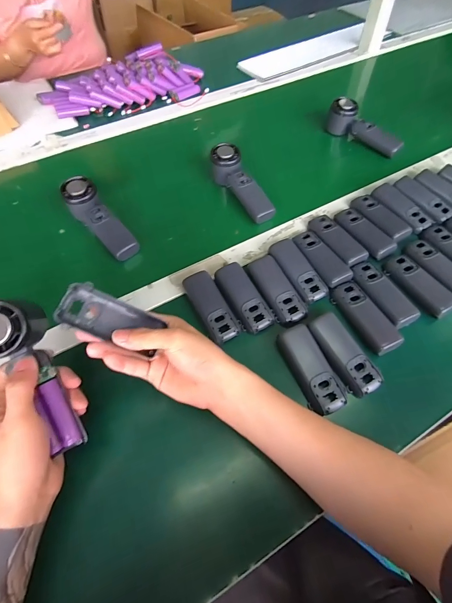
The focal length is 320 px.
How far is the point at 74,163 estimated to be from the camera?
0.81 m

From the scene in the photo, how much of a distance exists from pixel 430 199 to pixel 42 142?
757mm

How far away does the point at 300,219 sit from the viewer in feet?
1.70

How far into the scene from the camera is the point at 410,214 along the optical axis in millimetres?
500

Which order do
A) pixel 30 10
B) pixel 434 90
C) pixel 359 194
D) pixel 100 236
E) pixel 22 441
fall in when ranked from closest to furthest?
pixel 22 441
pixel 100 236
pixel 359 194
pixel 30 10
pixel 434 90

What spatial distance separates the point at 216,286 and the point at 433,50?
1.32 meters

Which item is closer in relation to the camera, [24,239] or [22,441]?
[22,441]

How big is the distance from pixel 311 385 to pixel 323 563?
0.832 ft

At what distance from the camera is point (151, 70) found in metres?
0.68

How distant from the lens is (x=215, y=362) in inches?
12.59

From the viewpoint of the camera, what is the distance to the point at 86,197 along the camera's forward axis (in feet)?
1.66

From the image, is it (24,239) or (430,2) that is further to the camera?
(430,2)

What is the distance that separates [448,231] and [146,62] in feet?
2.38

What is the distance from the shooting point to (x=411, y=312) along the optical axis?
0.41 metres

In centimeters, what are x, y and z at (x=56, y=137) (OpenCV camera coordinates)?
(-35.9, -34.9, 65.5)

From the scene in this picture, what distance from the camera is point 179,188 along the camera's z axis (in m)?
0.95

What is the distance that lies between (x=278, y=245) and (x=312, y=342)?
0.518 feet

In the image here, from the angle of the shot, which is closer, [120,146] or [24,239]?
[24,239]

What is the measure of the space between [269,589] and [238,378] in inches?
11.39

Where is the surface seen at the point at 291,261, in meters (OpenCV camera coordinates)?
(0.096, -0.061, 0.460)

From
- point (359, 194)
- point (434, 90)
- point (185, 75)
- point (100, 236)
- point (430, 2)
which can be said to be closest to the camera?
point (100, 236)

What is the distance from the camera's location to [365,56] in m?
0.79

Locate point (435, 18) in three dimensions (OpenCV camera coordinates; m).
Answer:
(0.680, -0.919, 0.941)
